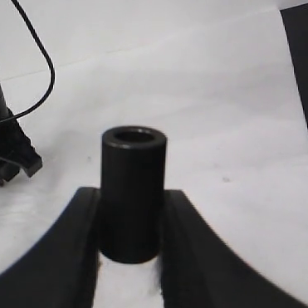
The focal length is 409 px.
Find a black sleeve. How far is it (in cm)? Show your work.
Pixel: (135, 181)
Edges: (126, 263), (136, 126)
Size in the image = √((136 − 126)² + (263 − 126)²) = 137 px
Physical size ≈ 3.6 cm
Distance = focal length × physical size ÷ size in the image = 409 × 3.6 ÷ 137 = 10.7 cm
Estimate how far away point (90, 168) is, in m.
0.487
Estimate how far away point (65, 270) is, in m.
0.074
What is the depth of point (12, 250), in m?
0.425
